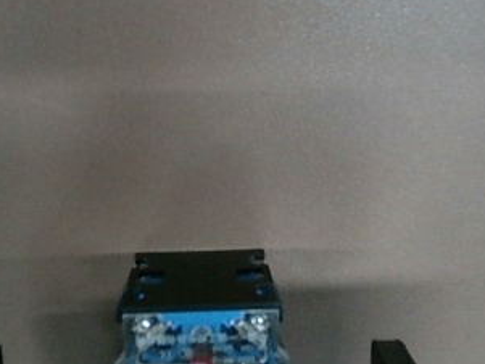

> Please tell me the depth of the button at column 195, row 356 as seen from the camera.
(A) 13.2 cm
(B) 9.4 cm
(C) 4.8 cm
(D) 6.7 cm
A
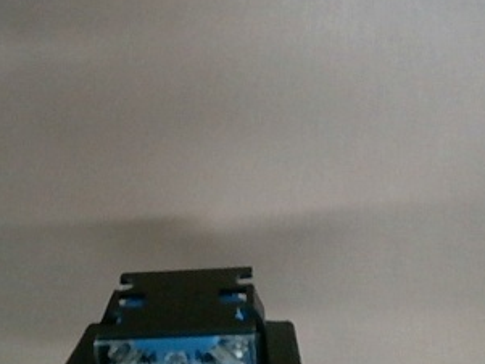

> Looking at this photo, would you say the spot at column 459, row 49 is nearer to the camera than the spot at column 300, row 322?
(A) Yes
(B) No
A
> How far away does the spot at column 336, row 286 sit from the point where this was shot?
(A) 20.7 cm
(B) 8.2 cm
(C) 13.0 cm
A
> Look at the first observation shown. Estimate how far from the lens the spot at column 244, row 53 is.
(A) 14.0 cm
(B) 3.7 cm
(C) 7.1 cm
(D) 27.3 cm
A
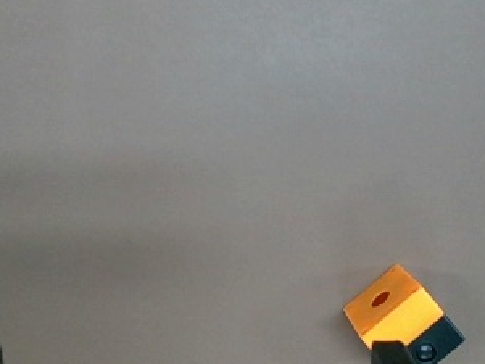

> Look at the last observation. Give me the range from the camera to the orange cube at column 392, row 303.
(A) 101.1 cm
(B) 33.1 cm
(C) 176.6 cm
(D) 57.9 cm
D
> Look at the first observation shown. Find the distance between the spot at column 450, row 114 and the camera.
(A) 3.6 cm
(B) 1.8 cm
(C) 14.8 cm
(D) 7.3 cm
C
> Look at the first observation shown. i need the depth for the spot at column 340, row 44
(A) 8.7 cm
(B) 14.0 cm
B
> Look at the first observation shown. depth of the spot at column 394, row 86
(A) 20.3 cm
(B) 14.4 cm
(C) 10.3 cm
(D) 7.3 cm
B
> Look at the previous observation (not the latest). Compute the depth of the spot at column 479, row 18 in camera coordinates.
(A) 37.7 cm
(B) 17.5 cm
B
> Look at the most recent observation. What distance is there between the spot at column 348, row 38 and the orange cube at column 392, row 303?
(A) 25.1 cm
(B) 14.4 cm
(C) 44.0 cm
A
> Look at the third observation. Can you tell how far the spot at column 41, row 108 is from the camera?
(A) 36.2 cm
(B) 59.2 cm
B
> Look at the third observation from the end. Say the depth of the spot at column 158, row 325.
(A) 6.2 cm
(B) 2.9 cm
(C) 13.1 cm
C
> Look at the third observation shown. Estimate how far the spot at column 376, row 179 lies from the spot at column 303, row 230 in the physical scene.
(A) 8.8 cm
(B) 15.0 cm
A
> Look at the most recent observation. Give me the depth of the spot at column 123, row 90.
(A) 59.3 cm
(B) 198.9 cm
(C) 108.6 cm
A
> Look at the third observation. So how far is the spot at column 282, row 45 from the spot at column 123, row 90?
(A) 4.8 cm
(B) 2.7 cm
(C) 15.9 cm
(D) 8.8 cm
C
